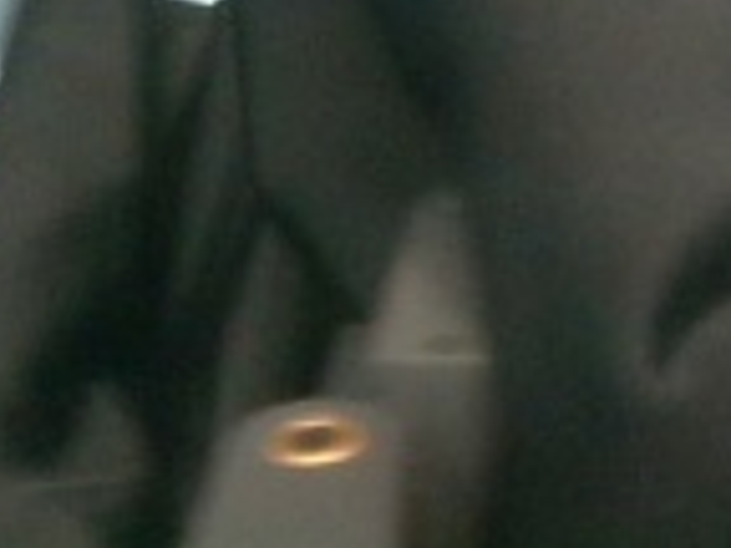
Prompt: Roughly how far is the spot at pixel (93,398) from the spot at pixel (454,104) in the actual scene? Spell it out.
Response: Six centimetres

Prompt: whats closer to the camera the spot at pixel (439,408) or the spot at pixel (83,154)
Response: The spot at pixel (439,408)

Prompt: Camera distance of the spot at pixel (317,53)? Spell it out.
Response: Twelve centimetres

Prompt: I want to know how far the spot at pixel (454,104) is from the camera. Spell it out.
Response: Ten centimetres

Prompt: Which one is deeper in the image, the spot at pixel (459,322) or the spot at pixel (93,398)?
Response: The spot at pixel (93,398)

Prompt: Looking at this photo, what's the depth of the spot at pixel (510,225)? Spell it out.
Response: Nine centimetres

